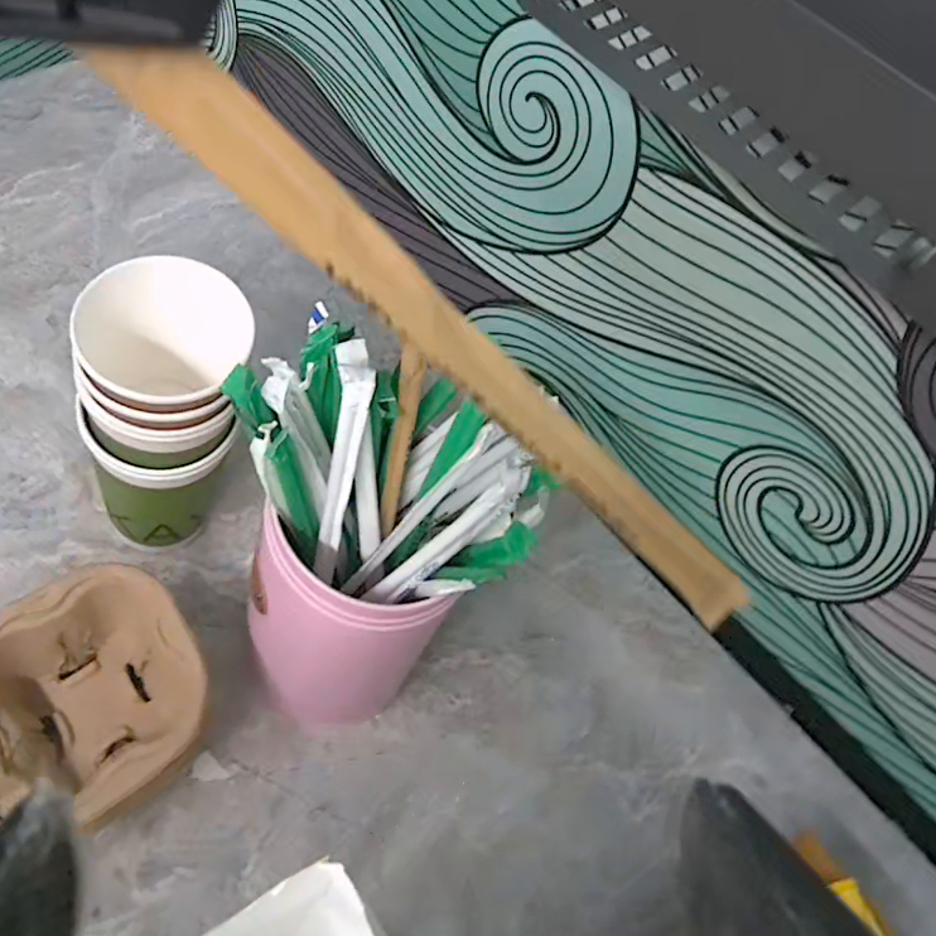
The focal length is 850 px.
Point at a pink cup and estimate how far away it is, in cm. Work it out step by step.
Pixel: (341, 650)
Edges: (252, 598), (409, 671)
Apparent size = sqrt((409 - 252)^2 + (671 - 598)^2) = 173 px
Actual size: about 8.6 cm
Distance = focal length * actual size / apparent size = 850 * 8.6 / 173 = 42.3 cm
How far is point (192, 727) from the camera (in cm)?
40.5
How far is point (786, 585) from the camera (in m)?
0.577
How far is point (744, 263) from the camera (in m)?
0.513
